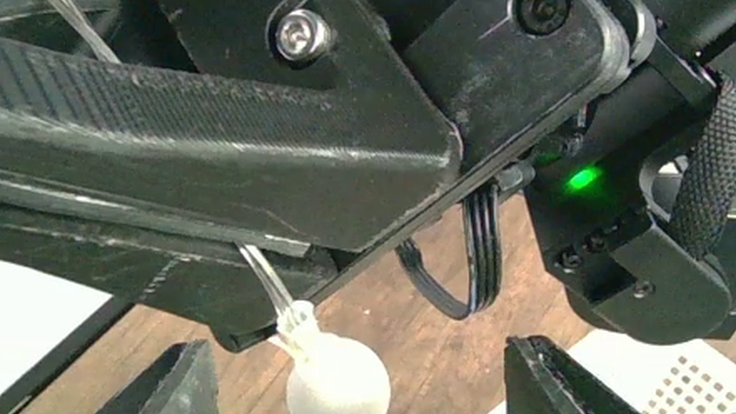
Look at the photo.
1. Tell me the horizontal and vertical moves to align the end effector with the white ball at (339, 384). (in inches) Answer in a sentence.
I'd say 0.1 inches to the left and 0.1 inches down.
